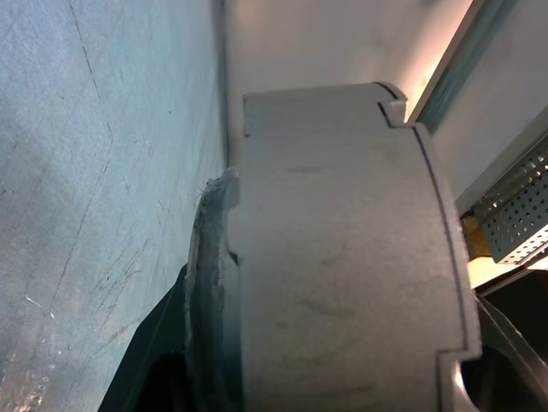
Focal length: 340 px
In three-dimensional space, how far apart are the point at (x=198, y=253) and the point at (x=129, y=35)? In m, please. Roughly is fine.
0.18m.
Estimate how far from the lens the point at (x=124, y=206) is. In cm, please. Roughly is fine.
21cm.
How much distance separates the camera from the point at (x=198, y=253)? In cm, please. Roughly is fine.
7cm.
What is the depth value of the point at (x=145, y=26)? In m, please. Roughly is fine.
0.22m.
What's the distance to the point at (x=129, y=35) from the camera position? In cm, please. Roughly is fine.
19cm.
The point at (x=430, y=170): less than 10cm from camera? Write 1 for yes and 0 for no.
1
